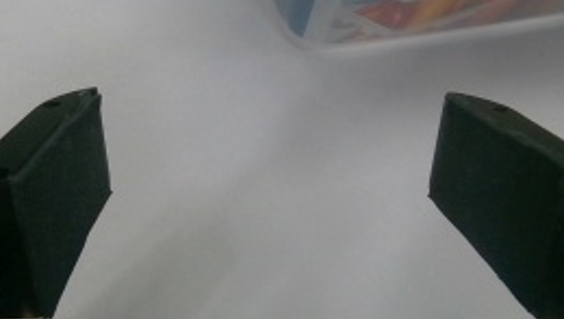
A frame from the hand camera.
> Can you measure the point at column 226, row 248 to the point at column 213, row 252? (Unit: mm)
4 millimeters
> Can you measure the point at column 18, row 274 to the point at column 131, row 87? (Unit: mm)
103 millimeters
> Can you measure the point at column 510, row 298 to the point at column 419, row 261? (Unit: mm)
30 millimeters
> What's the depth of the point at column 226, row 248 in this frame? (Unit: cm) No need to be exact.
15 centimeters
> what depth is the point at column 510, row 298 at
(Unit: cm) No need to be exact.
16 centimeters
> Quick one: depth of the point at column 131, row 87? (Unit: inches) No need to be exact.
6 inches
